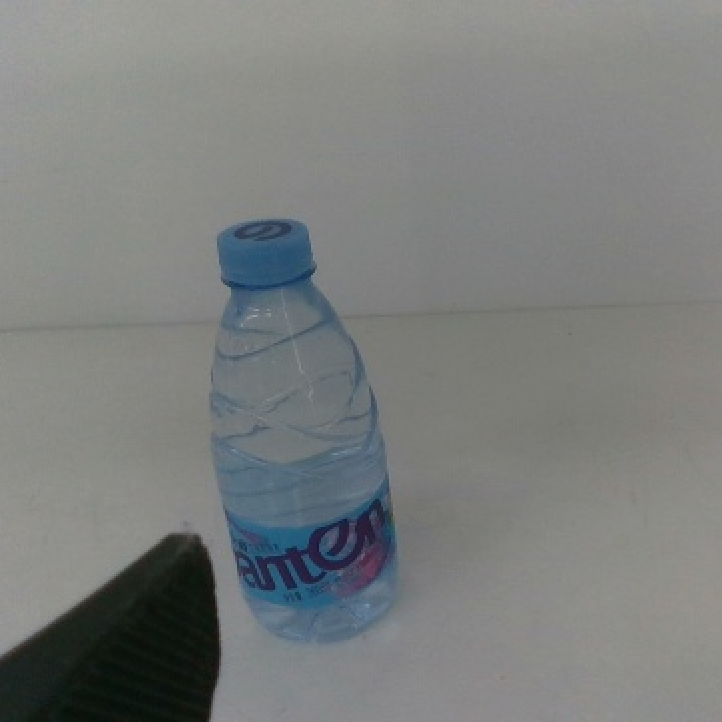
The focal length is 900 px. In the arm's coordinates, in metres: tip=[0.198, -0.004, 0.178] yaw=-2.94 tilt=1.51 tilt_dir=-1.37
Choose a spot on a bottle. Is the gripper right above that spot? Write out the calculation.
Bottle: at (297, 450)
Spot straight below the gripper: below the picture
Error right in the picture ~ -0.064 m
Error up in the picture ~ 0.189 m
Picture right, in the arm's axes = (cos(yaw), sin(yaw)) = (cos(-2.94), sin(-2.94)) = (-0.980, -0.200)
Picture up, in the arm's axes = (-sin(yaw), cos(yaw)) = (0.200, -0.980)
Move = error right * picture right + error up * picture up = -0.064 * (-0.980, -0.200) + 0.189 * (0.200, -0.980) = (0.101, -0.172) m
New position = tip + move = (0.198, -0.004) + (0.101, -0.172) = (0.299, -0.176) m
Distance to move = sqrt(0.101**2 + (-0.172)**2) = 0.199 m
Lined up (within 0.02 m)? 0.199 >= 0.02, so no
